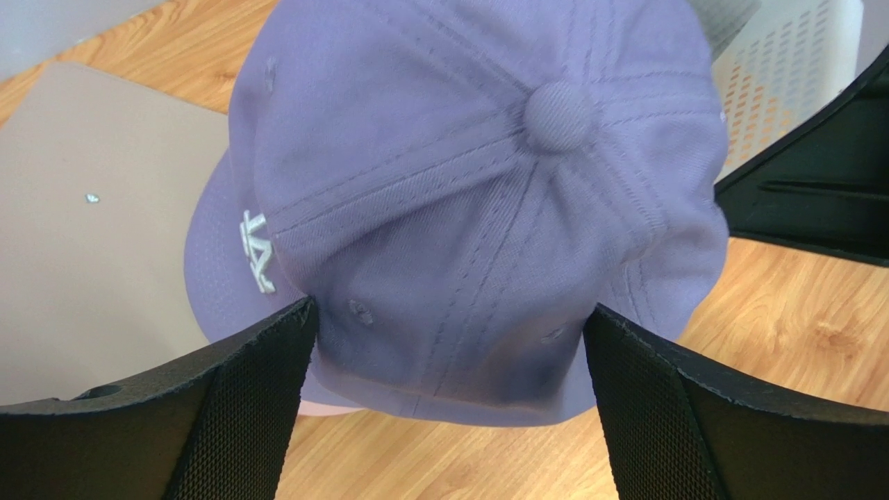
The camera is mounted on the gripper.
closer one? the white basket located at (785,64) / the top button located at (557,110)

The top button.

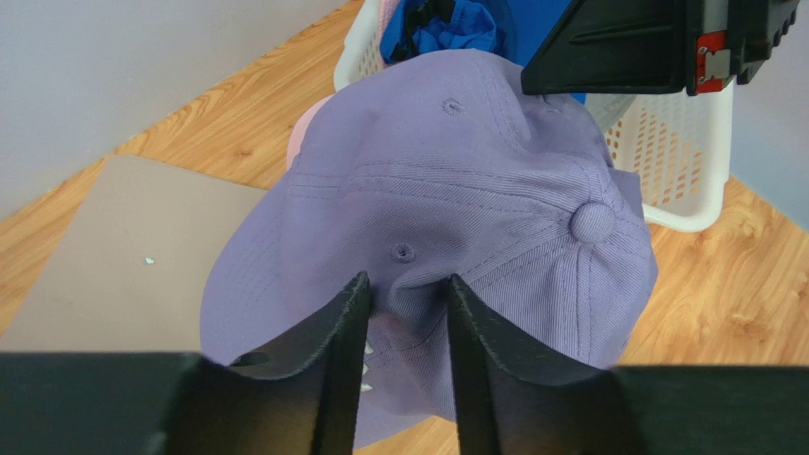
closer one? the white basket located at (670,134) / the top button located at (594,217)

The top button.

